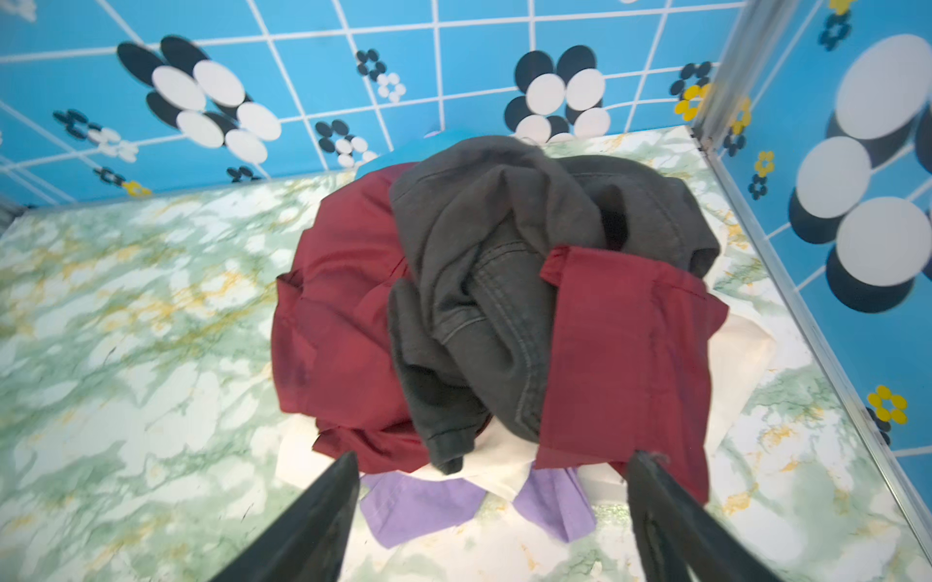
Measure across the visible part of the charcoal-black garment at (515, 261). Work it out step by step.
True size ≈ 22.5 cm
Opposite edges: (399, 377), (620, 158)
Apparent size = √((620 − 399)² + (377 − 158)²) = 311 px
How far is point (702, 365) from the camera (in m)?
0.204
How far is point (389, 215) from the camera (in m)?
0.300
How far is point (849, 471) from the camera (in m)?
0.274
